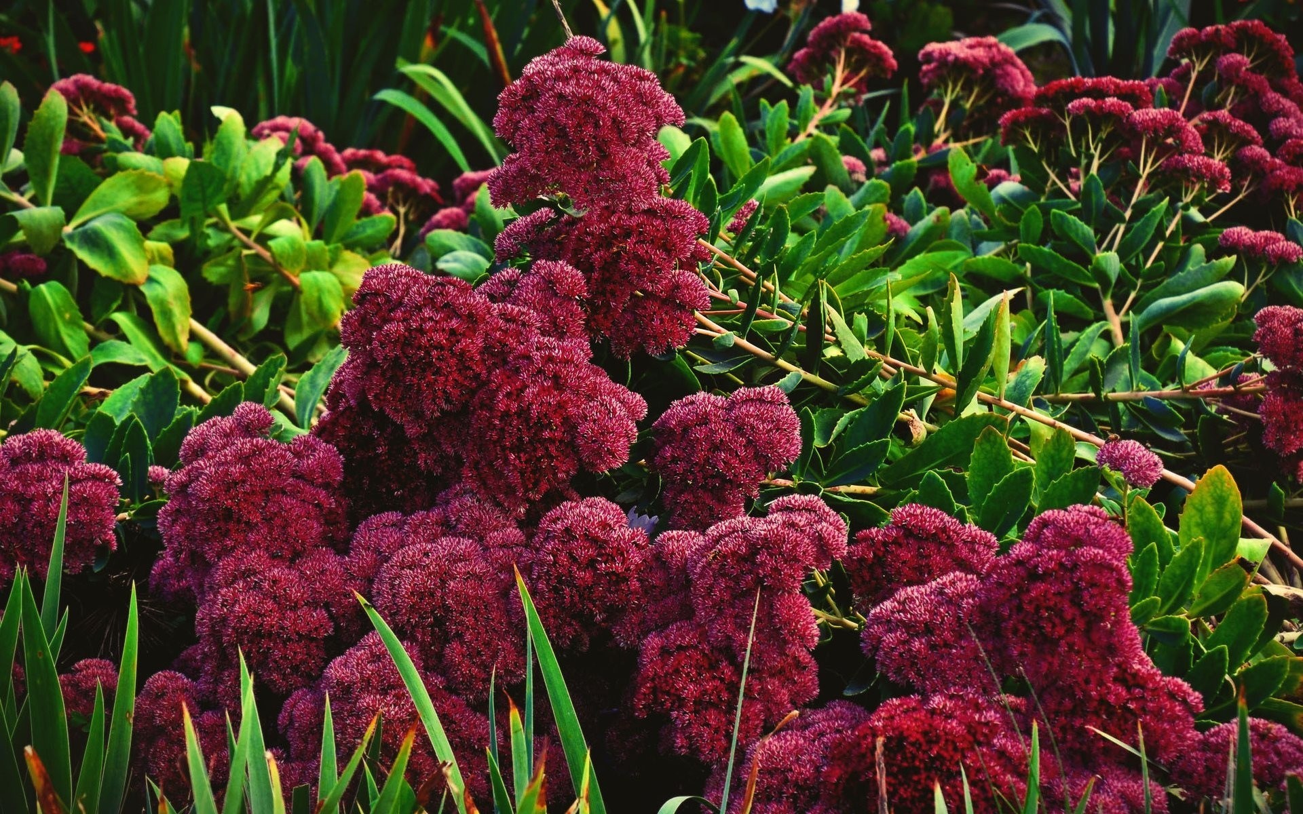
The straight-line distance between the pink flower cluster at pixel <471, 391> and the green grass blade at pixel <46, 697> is 9.2 in.
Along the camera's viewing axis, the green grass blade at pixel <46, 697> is 30.8 in out.
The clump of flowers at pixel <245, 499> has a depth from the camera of 34.8 in.
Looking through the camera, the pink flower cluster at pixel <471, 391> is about 34.0 in away.
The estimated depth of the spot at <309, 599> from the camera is 33.7 in.
